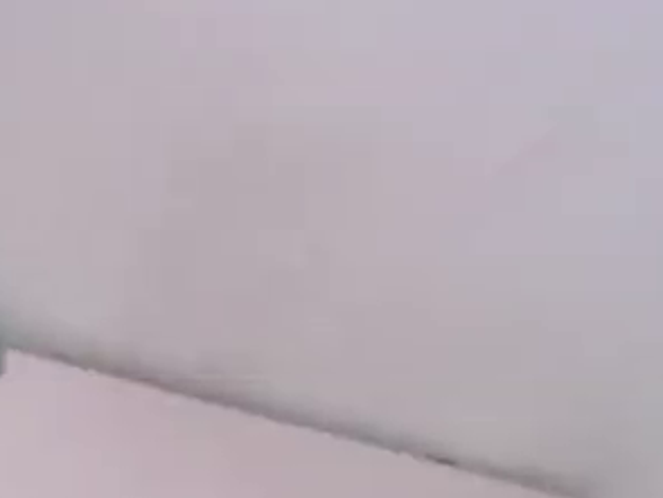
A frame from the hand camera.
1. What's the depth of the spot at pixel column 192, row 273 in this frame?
0.667 m
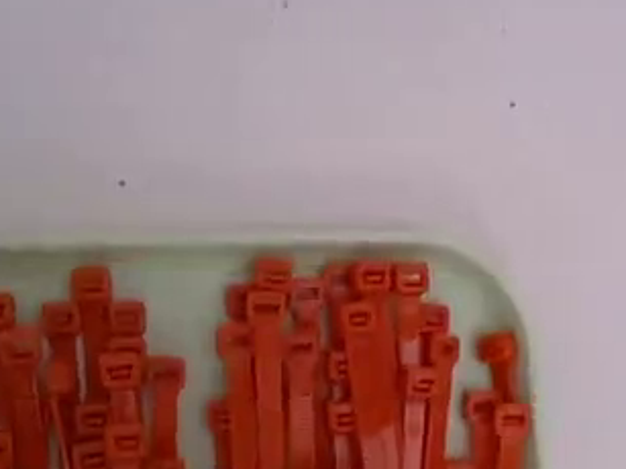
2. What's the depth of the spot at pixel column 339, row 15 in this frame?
0.235 m
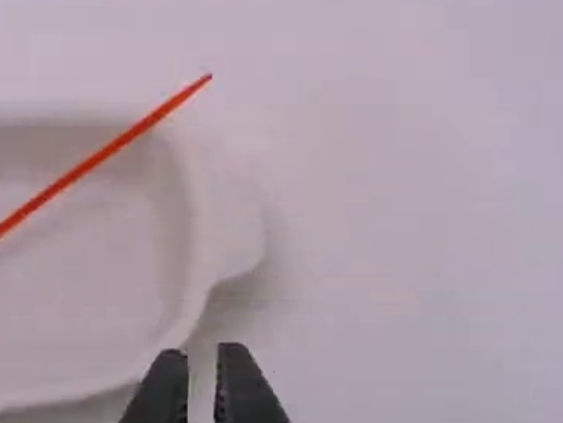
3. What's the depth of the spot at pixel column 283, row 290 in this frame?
0.277 m
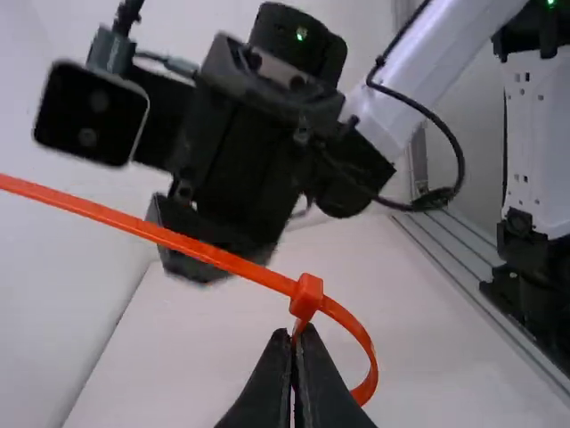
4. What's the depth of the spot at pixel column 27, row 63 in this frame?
0.698 m
